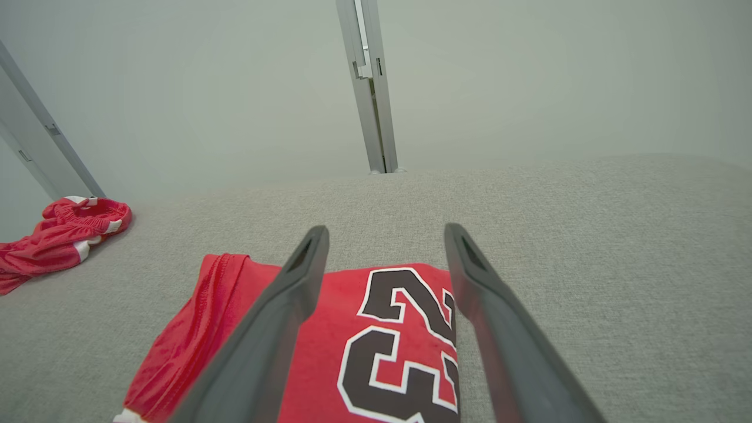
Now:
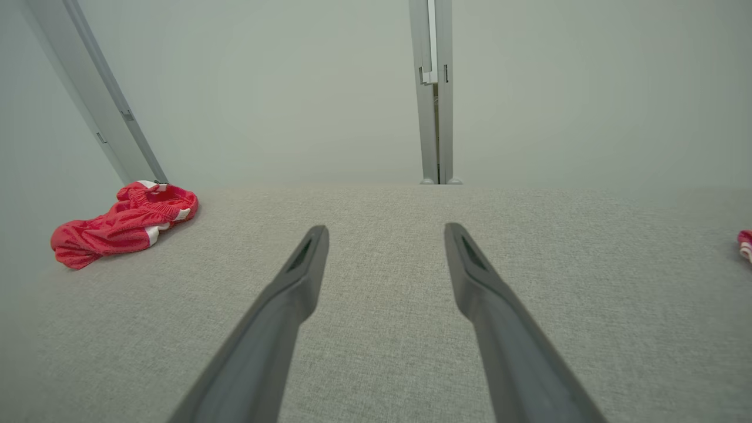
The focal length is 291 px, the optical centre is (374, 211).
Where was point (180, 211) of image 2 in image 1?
[110, 223]
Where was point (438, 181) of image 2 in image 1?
[385, 171]
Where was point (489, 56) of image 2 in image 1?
[417, 49]
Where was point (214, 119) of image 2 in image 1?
[148, 126]
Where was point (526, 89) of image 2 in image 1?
[454, 78]
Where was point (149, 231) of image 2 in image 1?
[78, 247]
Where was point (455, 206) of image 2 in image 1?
[386, 192]
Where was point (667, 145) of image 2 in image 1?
[582, 122]
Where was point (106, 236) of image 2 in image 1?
[31, 256]
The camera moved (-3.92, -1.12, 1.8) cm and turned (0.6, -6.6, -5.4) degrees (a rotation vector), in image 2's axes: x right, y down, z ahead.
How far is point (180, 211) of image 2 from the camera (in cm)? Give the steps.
Match in image 1: (110, 223)
Lens distortion: too large to triangulate
Depth by eye ≈ 41.3 cm
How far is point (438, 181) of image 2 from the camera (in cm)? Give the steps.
Match in image 1: (385, 171)
Lens distortion: small
With the camera's turn undone = (385, 171) rotated by (-0.6, 6.6, 5.4) degrees = (422, 176)
Shift in x = 422 - 438 = -16 px
Pixels from centre = 422 - 374 = 48 px
Depth = (focal length * move right - pixels from centre * move ahead) / shift = (291 * (-3.92) - 48 * 1.8) / (-16) = (-1140.72 - 86.4) / (-16) = -1227.12 / (-16) = 76.7 cm
